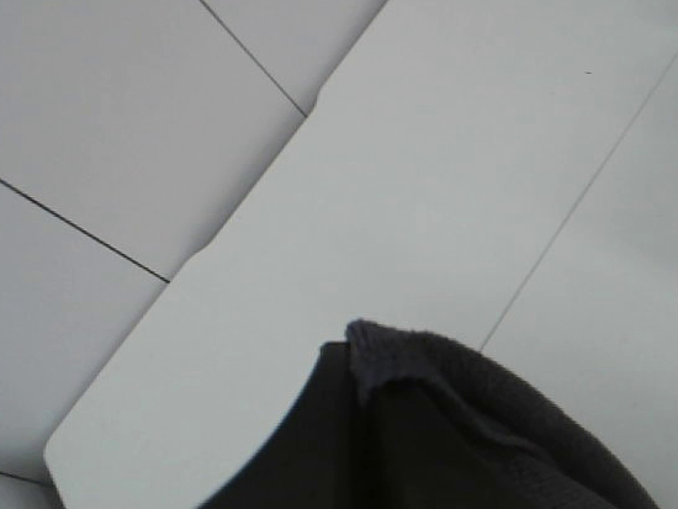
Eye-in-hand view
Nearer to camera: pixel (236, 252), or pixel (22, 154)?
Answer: pixel (22, 154)
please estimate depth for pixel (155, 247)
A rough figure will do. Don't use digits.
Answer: ninety-four centimetres
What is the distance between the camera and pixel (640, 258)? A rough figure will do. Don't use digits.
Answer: sixty-five centimetres
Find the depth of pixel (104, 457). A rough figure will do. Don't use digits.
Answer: ninety-seven centimetres
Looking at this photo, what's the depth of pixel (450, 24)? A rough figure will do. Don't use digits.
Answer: one hundred centimetres
